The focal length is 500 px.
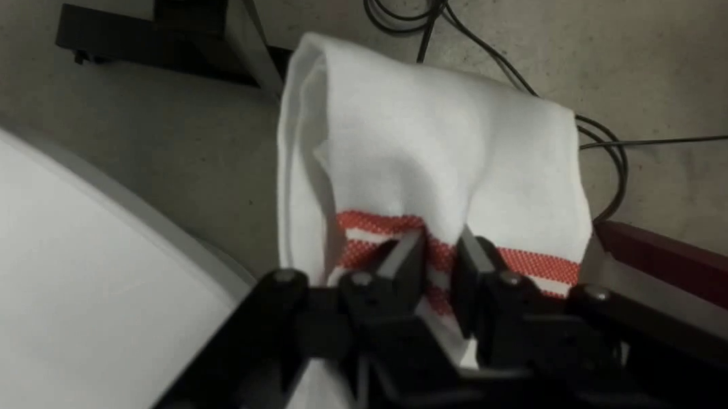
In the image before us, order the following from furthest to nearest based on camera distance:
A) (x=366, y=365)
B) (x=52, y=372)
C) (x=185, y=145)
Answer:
(x=185, y=145) > (x=52, y=372) > (x=366, y=365)

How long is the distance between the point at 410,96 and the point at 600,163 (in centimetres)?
88.2

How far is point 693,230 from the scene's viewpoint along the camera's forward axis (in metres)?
0.956

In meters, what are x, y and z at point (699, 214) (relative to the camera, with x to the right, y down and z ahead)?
(0.615, 0.018, 0.956)

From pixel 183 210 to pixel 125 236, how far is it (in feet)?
2.541

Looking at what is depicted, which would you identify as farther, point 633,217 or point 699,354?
point 633,217

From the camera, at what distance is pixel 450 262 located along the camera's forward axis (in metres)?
0.157

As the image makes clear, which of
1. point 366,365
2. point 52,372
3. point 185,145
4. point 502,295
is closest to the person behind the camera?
point 366,365

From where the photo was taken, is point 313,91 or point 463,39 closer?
point 313,91

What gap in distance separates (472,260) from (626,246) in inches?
29.87

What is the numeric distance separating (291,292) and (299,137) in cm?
6.2

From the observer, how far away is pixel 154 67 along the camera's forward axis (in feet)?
2.693

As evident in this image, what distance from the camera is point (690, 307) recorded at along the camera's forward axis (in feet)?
3.106

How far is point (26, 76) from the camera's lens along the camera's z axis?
2.761 feet

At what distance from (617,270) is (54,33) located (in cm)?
107.7

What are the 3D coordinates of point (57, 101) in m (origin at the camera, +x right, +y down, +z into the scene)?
(-0.537, -0.180, 0.850)

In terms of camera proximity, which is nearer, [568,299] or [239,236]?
[568,299]

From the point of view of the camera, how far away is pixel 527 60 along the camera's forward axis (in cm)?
91.5

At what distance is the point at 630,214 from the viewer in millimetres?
944

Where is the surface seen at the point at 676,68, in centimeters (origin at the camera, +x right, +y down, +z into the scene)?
(56.6, -24.7, 93.9)

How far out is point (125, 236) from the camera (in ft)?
0.495

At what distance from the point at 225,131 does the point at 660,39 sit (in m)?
0.803

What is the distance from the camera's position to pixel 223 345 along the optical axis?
0.098 m
